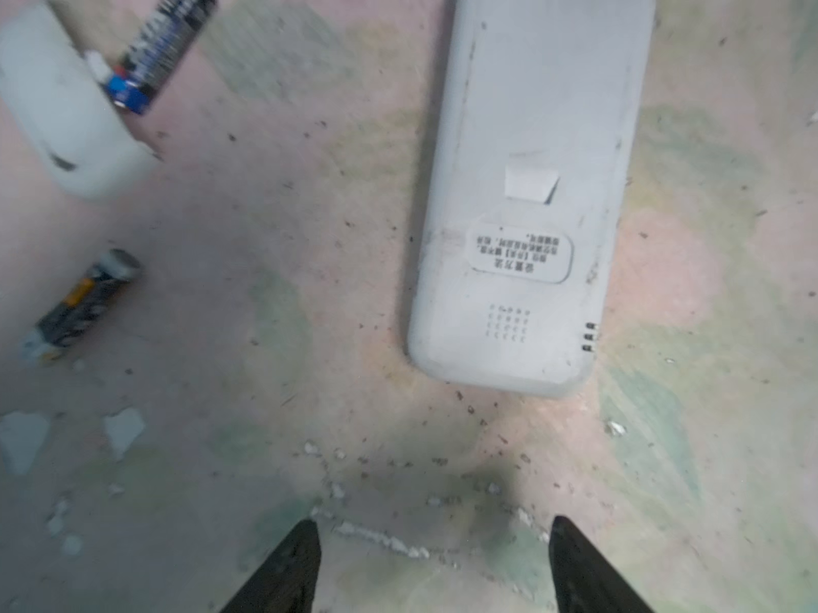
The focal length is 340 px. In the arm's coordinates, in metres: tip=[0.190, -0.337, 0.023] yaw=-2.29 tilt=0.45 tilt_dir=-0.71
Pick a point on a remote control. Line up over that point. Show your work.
Remote control: pixel (527, 211)
Going straight down, the gripper lands at: (427, 499)
Offset right in the picture ≈ 0.029 m
Offset up in the picture ≈ 0.084 m
Picture right, in the arm's axes = (cos(yaw), sin(yaw)) = (cos(-2.29), sin(-2.29)) = (-0.659, -0.752)
Picture up, in the arm's axes = (-sin(yaw), cos(yaw)) = (0.752, -0.659)
Move = offset right × picture right + offset up × picture up = 0.029 × (-0.659, -0.752) + 0.084 × (0.752, -0.659) = (0.044, -0.077) m
Goal = tip + move = (0.190, -0.337) + (0.044, -0.077) = (0.234, -0.414) m
Distance to move = √(0.044² + (-0.077)²) = 0.089 m
Lined up to begin with (within 0.02 m)? 0.089 ≥ 0.02, so no
